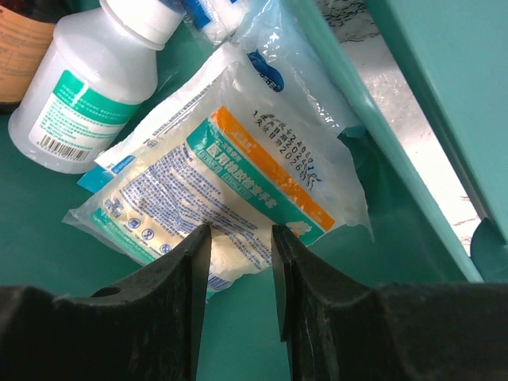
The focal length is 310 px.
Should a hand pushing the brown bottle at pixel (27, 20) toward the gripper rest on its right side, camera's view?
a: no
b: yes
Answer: a
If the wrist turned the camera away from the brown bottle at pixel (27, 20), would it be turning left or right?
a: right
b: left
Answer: a
